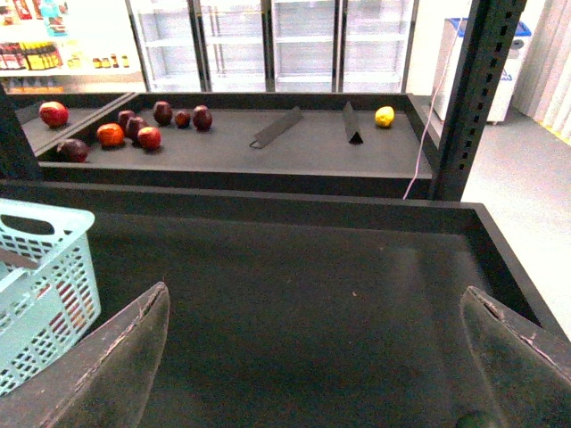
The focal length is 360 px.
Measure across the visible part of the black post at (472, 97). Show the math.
Actual span ≈ 7.4 cm
Opposite edges: (452, 90), (490, 103)
Apparent span = √((490 - 452)² + (103 - 90)²) = 40 px
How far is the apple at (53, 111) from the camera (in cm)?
149.8
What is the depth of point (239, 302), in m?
0.63
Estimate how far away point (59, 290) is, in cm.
48.5
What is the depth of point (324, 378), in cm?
50.5
